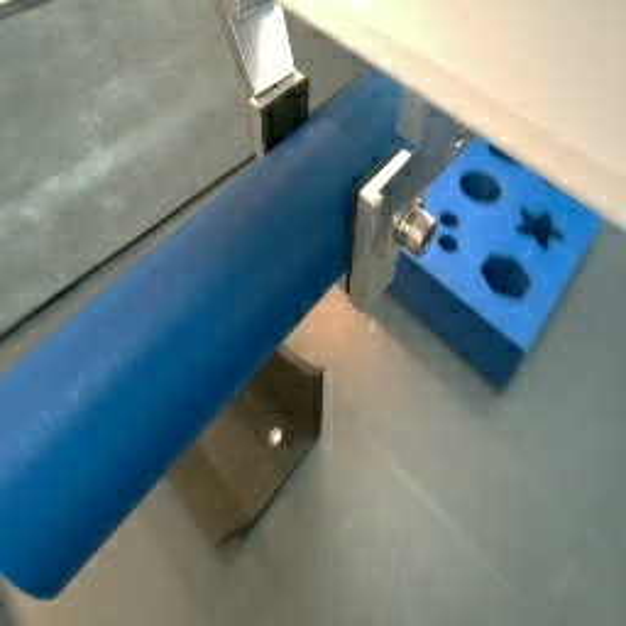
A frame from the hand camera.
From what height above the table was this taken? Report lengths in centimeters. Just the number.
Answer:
29.7
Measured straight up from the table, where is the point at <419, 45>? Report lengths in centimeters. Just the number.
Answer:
26.8
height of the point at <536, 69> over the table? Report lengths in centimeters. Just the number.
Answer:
27.1
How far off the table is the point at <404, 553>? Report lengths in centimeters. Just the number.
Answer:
0.0
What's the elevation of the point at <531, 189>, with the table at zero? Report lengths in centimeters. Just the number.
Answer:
4.9
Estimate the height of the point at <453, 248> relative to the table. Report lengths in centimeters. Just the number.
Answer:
4.3
